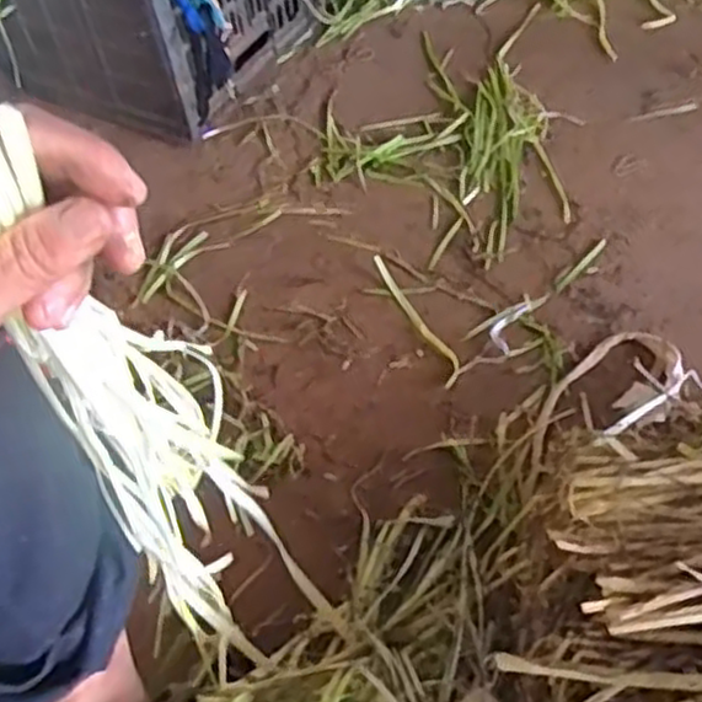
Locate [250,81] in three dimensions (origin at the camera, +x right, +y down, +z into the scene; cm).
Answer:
(-14.5, -38.6, 121.3)

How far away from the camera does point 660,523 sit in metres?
0.506

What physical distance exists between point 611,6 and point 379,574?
0.942 meters

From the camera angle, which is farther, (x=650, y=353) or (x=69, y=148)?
(x=650, y=353)

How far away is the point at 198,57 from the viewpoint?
1.071 meters

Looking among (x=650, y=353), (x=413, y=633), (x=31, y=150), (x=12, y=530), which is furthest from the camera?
(x=650, y=353)

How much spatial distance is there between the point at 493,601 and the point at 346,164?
587mm

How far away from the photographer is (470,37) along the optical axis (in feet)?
4.049

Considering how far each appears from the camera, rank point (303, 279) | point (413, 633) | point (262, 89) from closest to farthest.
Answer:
point (413, 633)
point (303, 279)
point (262, 89)

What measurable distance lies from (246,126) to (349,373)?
0.441 m

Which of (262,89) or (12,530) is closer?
(12,530)

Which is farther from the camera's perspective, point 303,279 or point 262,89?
point 262,89

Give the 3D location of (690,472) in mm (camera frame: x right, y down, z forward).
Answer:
(198, 70, 521)

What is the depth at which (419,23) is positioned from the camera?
1.277 meters

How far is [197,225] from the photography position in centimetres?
104.6

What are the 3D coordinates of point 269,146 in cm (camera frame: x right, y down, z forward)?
(-10.9, -27.4, 114.2)

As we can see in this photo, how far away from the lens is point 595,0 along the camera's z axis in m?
1.282

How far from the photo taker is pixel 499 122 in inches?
44.12

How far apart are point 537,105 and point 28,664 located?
3.095 feet

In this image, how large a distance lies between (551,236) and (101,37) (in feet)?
2.231

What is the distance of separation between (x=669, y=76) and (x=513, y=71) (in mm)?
210

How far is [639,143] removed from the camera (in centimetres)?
109.7

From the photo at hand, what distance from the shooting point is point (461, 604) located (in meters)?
0.695
